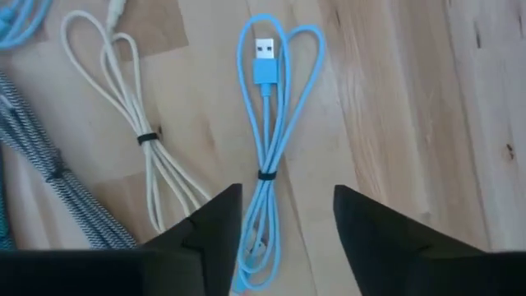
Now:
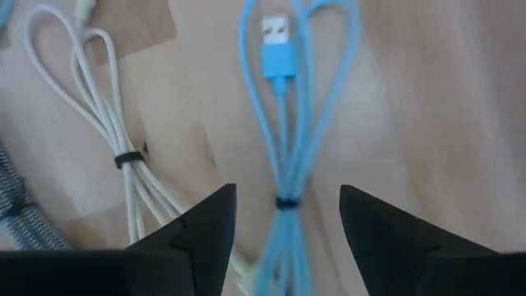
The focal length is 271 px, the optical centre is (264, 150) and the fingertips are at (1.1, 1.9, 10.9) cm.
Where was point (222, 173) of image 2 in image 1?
[219, 153]
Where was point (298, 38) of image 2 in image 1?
[281, 54]
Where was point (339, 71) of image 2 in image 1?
[309, 82]
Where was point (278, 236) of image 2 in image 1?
[258, 198]
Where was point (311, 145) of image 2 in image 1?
[284, 136]
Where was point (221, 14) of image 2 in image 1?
[224, 31]
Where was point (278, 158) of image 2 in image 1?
[261, 144]
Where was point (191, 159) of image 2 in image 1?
[195, 139]
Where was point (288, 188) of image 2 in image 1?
[268, 166]
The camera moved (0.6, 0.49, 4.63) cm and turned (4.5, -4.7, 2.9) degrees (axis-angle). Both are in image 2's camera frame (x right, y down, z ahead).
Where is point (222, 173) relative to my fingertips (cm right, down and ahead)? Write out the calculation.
In image 1: (219, 153)
Lens distortion: small
Without the rotation = (219, 153) rotated by (-4.5, 4.7, -2.9) degrees = (242, 176)
Shift in x = 242 - 222 = 20 px
Pixels from centre = 242 - 264 = -22 px
Depth = (focal length * move right - pixels from centre * move ahead) / shift = (271 * 0.6 - (-22) * 4.63) / 20 = (162.6 - (-101.86)) / 20 = 264.46 / 20 = 13.2 cm
Right of the camera = (x - centre x) * depth / focal length = (222 - 264) * 13.2 / 271 = -2.0 cm
Down from the camera = (y - centre y) * depth / focal length = (173 - 150) * 13.2 / 271 = 1.1 cm
Offset = (right, down, depth) - fingertips = (-2.0, 1.1, 13.2) - (1.1, 1.9, 10.9) = (-3.1, -0.8, 2.3) cm
Between the fingers? no
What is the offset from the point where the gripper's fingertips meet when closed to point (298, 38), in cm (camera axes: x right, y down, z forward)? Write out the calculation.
In image 1: (281, 54)
Lens distortion: small
Without the rotation = (281, 54) rotated by (-4.5, 4.7, -2.9) degrees = (299, 75)
Shift in y = 75 - 38 = 37 px
Pixels from centre = 75 - 150 = -75 px
Depth = (focal length * move down - pixels from centre * move ahead) / shift = (271 * 0.49 - (-75) * 4.63) / 37 = (132.79 - (-347.25)) / 37 = 480.04 / 37 = 13.0 cm
Right of the camera = (x - centre x) * depth / focal length = (298 - 264) * 13.0 / 271 = 1.6 cm
Down from the camera = (y - centre y) * depth / focal length = (38 - 150) * 13.0 / 271 = -5.4 cm
Offset = (right, down, depth) - fingertips = (1.6, -5.4, 13.0) - (1.1, 1.9, 10.9) = (0.5, -7.3, 2.1) cm
Between the fingers? no
